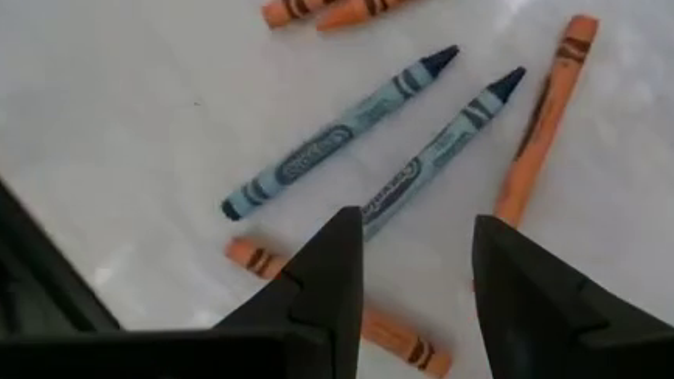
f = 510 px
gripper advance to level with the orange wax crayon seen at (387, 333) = 38 millimetres
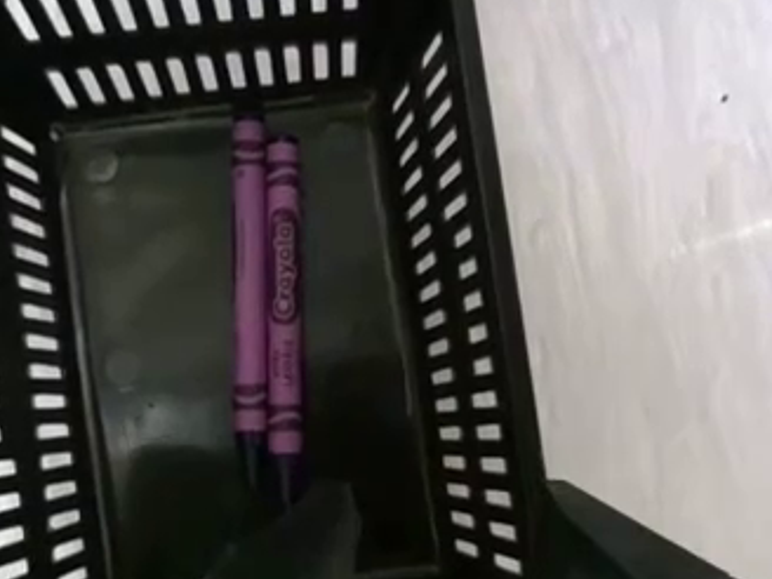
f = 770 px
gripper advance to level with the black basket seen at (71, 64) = 89 millimetres
